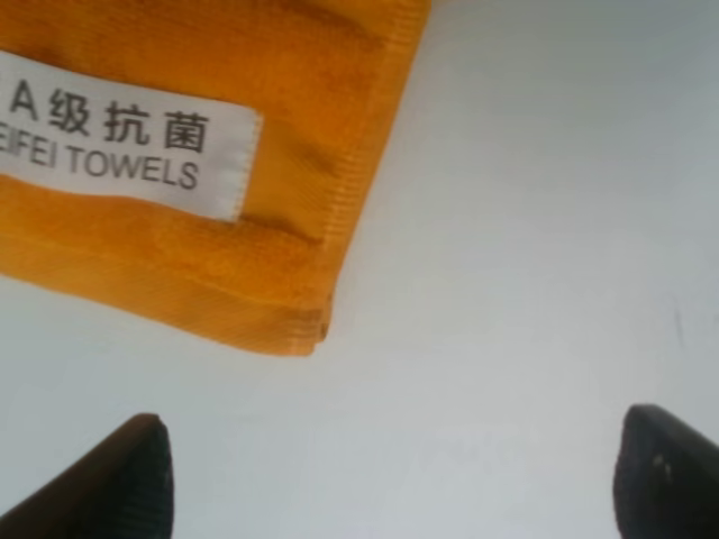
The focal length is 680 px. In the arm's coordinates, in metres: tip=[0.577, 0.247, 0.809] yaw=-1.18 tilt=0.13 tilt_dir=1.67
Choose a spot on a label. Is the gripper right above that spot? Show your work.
Label: at (125, 139)
Spot straight below the gripper: (405, 304)
Error right in the image: about -0.063 m
Error up in the image: about 0.046 m
Image right, in the arm's axes = (cos(yaw), sin(yaw)) = (cos(-1.18), sin(-1.18)) = (0.381, -0.925)
Image up, in the arm's axes = (-sin(yaw), cos(yaw)) = (0.925, 0.381)
Move = error right * image right + error up * image up = -0.063 * (0.381, -0.925) + 0.046 * (0.925, 0.381) = (0.019, 0.076) m
New position = tip + move = (0.577, 0.247) + (0.019, 0.076) = (0.596, 0.323) m
Distance to move = sqrt(0.019^2 + 0.076^2) = 0.078 m
Lined up (within 0.02 m)? 0.078 >= 0.02, so no
